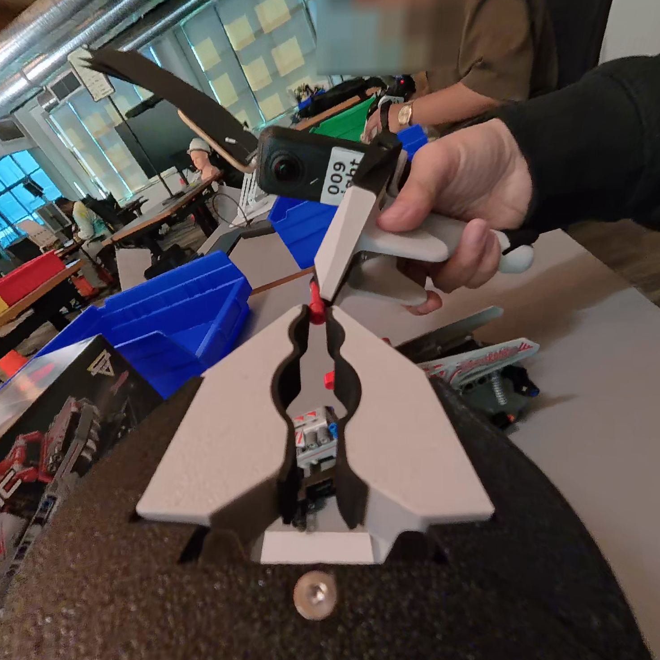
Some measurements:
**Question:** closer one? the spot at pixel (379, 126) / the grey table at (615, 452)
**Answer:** The grey table at (615, 452)

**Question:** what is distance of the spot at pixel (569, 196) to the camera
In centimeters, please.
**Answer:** 23.7 centimeters

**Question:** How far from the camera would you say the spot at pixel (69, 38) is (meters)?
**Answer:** 4.962 meters

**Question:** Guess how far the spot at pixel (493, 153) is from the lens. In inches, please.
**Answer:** 8.7 inches

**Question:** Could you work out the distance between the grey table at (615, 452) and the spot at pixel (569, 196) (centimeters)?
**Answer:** 15.8 centimeters

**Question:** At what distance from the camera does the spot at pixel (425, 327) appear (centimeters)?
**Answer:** 36.9 centimeters

